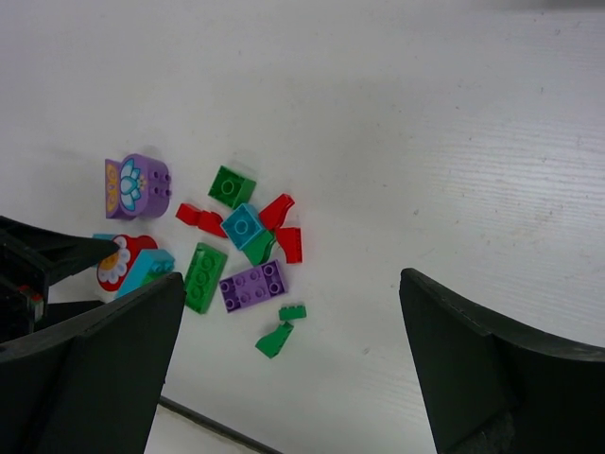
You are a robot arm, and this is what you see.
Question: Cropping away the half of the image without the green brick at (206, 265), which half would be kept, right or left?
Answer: left

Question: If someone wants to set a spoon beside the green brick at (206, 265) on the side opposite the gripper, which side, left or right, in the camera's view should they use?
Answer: left

